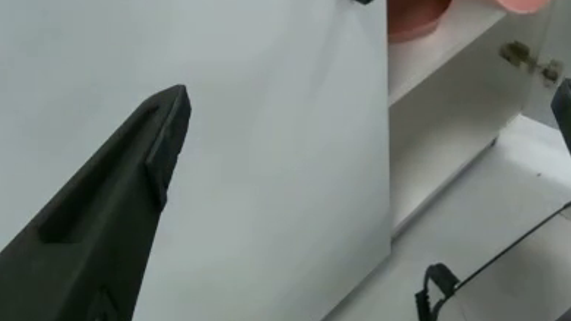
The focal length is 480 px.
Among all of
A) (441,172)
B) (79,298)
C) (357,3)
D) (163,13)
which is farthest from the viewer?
(441,172)

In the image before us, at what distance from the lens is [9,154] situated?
245 mm

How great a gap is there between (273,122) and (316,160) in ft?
0.26

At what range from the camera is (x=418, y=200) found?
74.0 centimetres

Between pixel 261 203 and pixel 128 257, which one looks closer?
pixel 128 257

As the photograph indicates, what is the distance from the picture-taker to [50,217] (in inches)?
3.55

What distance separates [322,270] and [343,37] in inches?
11.33

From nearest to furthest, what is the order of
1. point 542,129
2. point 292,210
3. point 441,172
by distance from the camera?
point 292,210 < point 441,172 < point 542,129

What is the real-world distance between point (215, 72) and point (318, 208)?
208 millimetres

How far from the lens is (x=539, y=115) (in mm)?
800

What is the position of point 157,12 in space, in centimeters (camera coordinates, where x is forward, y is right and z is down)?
(24.8, -6.4, -7.5)

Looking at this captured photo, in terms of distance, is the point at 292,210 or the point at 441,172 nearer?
the point at 292,210

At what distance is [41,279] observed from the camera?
79mm

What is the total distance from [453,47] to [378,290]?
0.43 m

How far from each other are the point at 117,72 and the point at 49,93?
3.3cm

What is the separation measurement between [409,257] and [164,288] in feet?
1.73

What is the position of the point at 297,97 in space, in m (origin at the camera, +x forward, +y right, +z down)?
(0.352, 0.010, -0.046)

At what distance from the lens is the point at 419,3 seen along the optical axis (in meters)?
0.56

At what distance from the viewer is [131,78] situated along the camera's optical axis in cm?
26.1

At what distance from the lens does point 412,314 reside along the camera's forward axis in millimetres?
755

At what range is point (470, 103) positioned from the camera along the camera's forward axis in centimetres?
82.7

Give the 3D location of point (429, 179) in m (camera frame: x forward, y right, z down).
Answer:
(0.758, 0.235, 0.032)

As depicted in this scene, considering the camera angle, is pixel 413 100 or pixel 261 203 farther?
pixel 413 100
